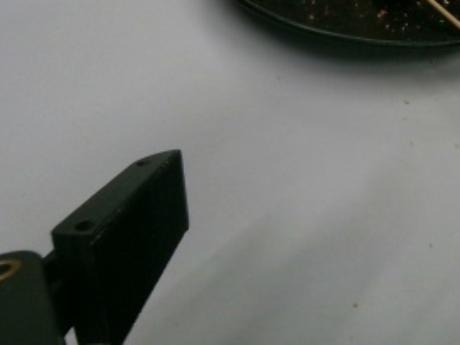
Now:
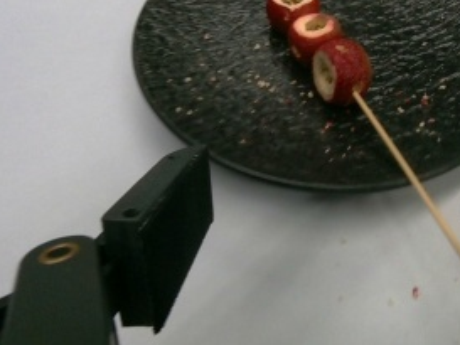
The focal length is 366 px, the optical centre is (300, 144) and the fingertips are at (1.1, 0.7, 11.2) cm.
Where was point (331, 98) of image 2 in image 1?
out of view
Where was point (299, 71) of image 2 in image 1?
out of view
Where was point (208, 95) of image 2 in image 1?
out of view
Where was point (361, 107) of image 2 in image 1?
out of view
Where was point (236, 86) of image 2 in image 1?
out of view
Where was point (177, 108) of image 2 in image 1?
out of view
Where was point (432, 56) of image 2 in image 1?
out of view
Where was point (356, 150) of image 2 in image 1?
[413, 26]
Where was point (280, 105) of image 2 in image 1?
out of view
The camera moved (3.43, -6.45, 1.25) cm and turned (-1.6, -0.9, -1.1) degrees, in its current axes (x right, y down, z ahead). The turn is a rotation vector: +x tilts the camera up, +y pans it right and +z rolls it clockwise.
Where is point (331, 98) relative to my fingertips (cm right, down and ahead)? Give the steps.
Match in image 1: out of view, so can't triangulate
Depth ≈ 17.7 cm
Right of the camera = (x - centre x) * depth / focal length = (331 - 300) * 17.7 / 366 = 1.5 cm
Down from the camera = (y - centre y) * depth / focal length = (98 - 144) * 17.7 / 366 = -2.2 cm
Offset = (right, down, depth) - fingertips = (1.5, -2.2, 17.7) - (1.1, 0.7, 11.2) = (0.4, -2.9, 6.5) cm
If I closed now, would that point be between the fingertips? no
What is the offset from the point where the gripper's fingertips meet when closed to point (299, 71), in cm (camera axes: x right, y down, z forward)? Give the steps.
Match in image 1: out of view, so can't triangulate
Depth ≈ 19.9 cm
Right of the camera = (x - centre x) * depth / focal length = (299 - 300) * 19.9 / 366 = -0.1 cm
Down from the camera = (y - centre y) * depth / focal length = (71 - 144) * 19.9 / 366 = -4.0 cm
Offset = (right, down, depth) - fingertips = (-0.1, -4.0, 19.9) - (1.1, 0.7, 11.2) = (-1.2, -4.7, 8.7) cm
If I closed now, would that point be between the fingertips? no
